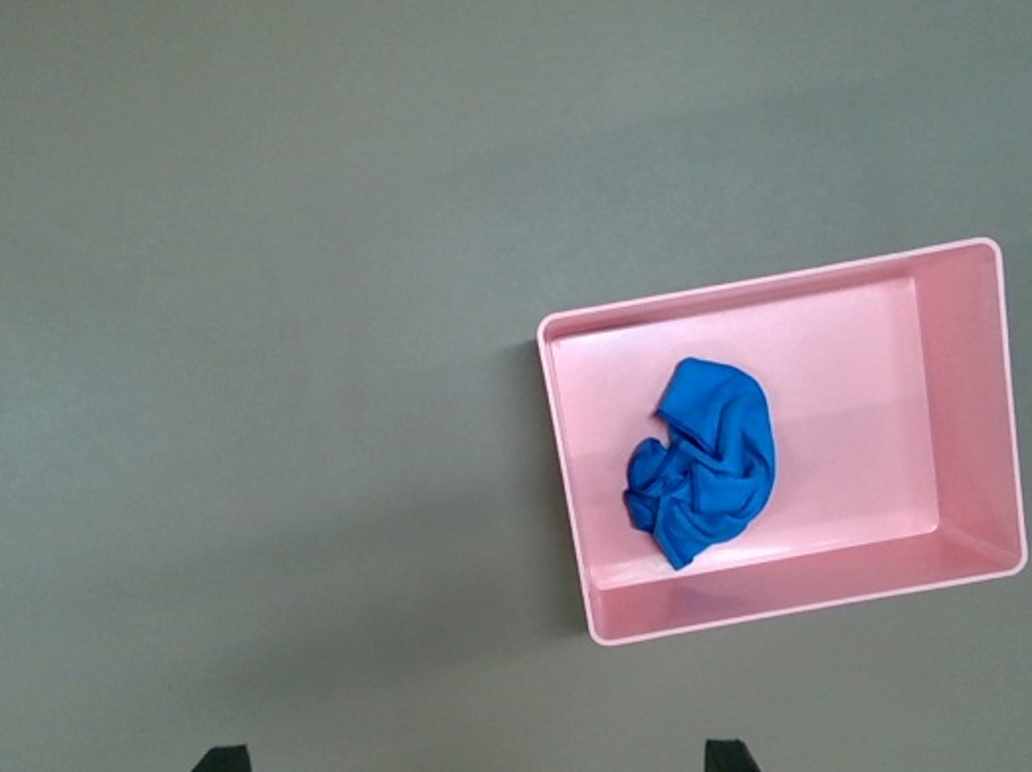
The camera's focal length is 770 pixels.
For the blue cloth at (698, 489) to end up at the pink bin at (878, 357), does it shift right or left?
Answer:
Right.
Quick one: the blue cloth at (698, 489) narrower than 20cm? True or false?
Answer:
True.
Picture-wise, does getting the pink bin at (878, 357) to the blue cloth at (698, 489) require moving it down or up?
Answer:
Down.
